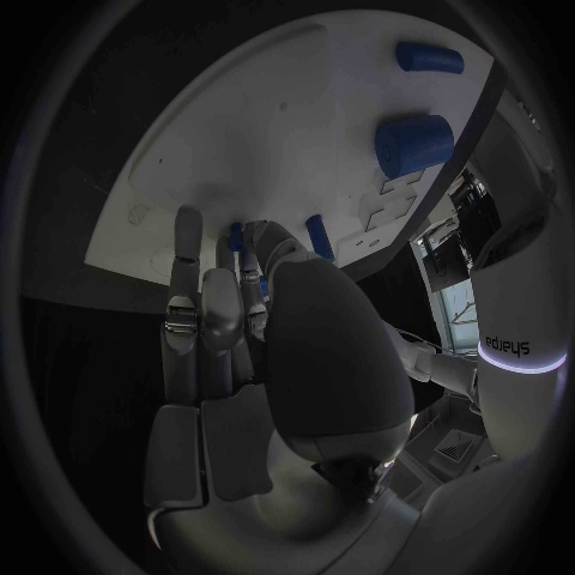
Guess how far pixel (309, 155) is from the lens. 3.3 inches
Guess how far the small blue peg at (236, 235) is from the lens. 4.4 inches
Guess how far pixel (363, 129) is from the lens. 3.3 inches
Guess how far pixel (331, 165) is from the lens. 3.7 inches
